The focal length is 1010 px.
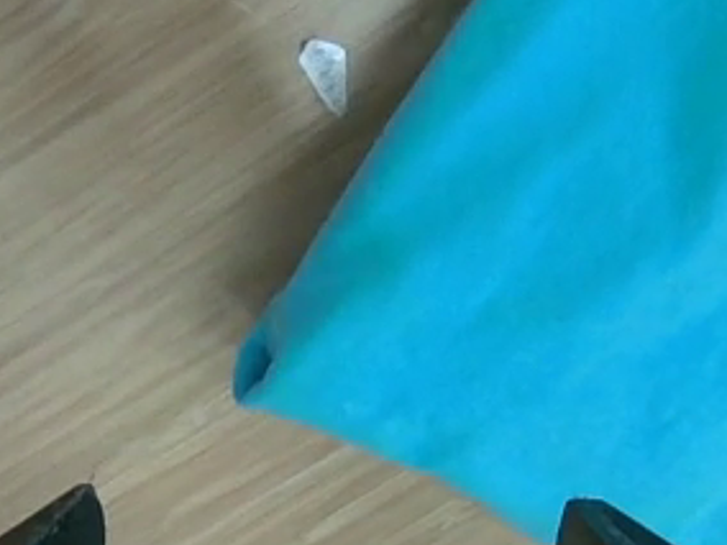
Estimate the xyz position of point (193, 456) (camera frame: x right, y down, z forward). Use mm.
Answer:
(-42, 45, 244)

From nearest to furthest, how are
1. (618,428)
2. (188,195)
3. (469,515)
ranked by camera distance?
(188,195)
(618,428)
(469,515)

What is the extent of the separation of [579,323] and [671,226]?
0.03 m

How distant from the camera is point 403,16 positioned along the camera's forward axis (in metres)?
0.21

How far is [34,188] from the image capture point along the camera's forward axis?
206 millimetres

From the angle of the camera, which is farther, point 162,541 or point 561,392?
point 162,541

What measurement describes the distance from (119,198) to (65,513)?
3.75 inches

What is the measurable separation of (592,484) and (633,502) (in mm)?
17

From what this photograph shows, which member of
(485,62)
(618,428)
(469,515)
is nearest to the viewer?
(485,62)

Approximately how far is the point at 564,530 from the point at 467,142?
8.5 centimetres

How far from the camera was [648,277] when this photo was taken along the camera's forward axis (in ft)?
0.71

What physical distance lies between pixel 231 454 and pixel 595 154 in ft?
0.37

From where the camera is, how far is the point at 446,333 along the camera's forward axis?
0.691 feet

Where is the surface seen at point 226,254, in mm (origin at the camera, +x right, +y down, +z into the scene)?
(-30, -4, 223)

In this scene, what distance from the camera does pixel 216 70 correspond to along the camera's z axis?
20.5 centimetres

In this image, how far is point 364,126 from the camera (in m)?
0.22

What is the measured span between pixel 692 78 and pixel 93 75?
0.12m

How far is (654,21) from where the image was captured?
19.6 cm

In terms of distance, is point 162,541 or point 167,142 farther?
point 162,541

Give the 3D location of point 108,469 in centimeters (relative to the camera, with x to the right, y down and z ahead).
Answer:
(-6.2, 4.8, 24.0)

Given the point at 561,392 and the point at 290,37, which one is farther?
the point at 561,392

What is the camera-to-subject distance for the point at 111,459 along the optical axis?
0.24 meters

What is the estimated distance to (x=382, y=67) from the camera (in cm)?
21.3
